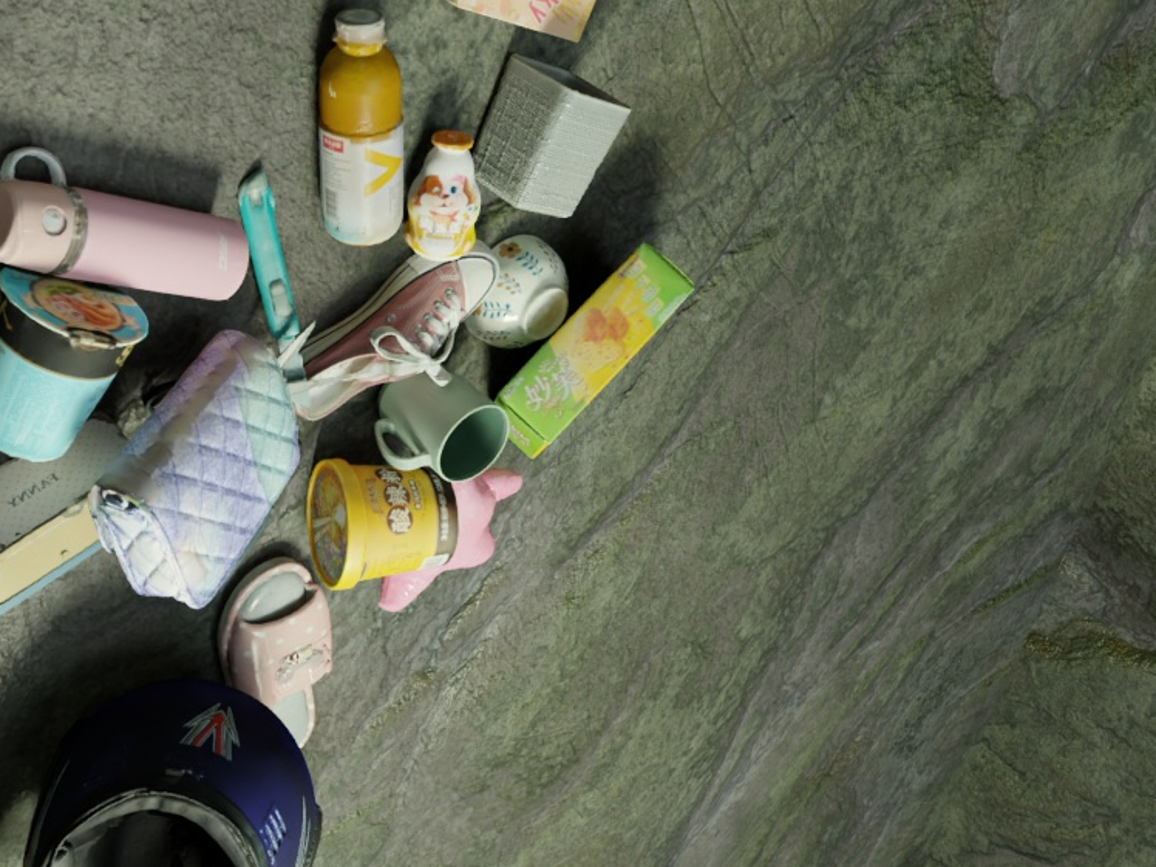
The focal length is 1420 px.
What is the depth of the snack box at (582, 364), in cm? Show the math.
Edges: (673, 265), (509, 438)
Actual span across the line of sight ≈ 23.4 cm
Span in pixels = √((673 - 509)² + (438 - 265)²) = 238 px
Depth = focal length · actual span / span in pixels = 1420 · 23.4 / 238 = 139.6 cm
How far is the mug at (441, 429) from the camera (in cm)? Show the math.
Edges: (373, 428), (509, 428)
Actual span across the line of sight ≈ 12.6 cm
Span in pixels = 509 - 373 = 136 px
Depth = focal length · actual span / span in pixels = 1420 · 12.6 / 136 = 131.6 cm
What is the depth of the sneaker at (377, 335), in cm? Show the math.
Edges: (280, 359), (483, 298)
Actual span across the line of sight ≈ 18.8 cm
Span in pixels = √((483 - 280)² + (359 - 298)²) = 212 px
Depth = focal length · actual span / span in pixels = 1420 · 18.8 / 212 = 125.9 cm
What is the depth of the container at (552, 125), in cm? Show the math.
Edges: (576, 75), (504, 201)
Actual span across the line of sight ≈ 12.8 cm
Span in pixels = √((576 - 504)² + (201 - 75)²) = 145 px
Depth = focal length · actual span / span in pixels = 1420 · 12.8 / 145 = 125.4 cm
